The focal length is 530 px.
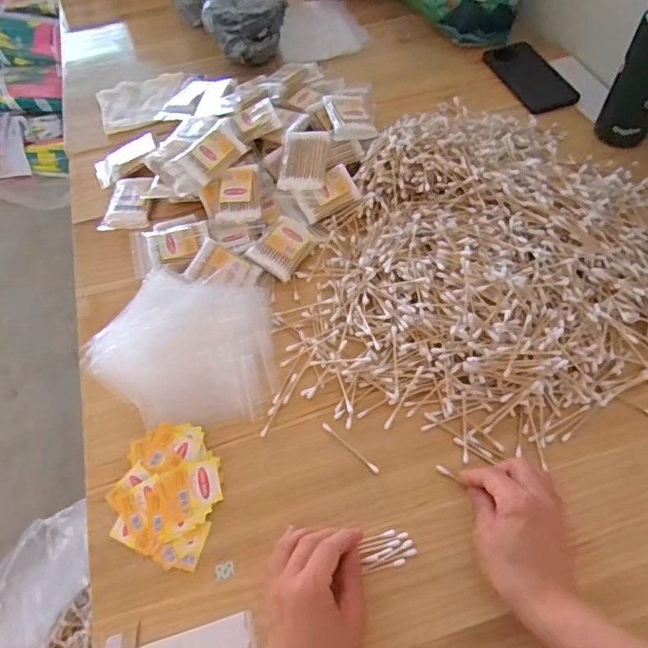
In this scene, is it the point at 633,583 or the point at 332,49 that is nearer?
the point at 633,583

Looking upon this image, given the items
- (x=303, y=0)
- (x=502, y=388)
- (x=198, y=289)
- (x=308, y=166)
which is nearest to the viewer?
(x=502, y=388)

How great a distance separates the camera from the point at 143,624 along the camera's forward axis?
1.428ft

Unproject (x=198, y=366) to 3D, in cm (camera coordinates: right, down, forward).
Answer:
(-12.3, 4.2, 52.4)

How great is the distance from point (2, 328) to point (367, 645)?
116.2 centimetres

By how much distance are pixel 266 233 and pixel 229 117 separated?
17.6cm

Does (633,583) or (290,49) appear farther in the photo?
(290,49)

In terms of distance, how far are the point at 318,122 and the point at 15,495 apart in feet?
3.139

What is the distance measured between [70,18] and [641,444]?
123.7 centimetres

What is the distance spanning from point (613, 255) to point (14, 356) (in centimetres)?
123.2

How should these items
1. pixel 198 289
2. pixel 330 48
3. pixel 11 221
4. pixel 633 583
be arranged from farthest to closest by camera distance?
pixel 11 221 → pixel 330 48 → pixel 198 289 → pixel 633 583

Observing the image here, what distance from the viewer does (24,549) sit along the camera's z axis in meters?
0.732

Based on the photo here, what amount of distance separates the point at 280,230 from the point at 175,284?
13.3 centimetres

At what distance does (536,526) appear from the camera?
38.5 cm

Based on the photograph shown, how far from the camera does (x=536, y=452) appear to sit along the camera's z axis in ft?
1.564

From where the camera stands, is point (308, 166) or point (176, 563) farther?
point (308, 166)

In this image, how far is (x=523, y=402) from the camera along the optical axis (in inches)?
19.55

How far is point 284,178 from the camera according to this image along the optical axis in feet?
2.077

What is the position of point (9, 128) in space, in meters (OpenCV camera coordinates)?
(-0.866, -0.539, 1.463)

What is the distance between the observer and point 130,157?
0.723 meters

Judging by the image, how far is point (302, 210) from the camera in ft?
2.071

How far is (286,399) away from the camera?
1.720ft

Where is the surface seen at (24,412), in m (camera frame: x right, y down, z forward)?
(-0.676, 0.201, 1.199)
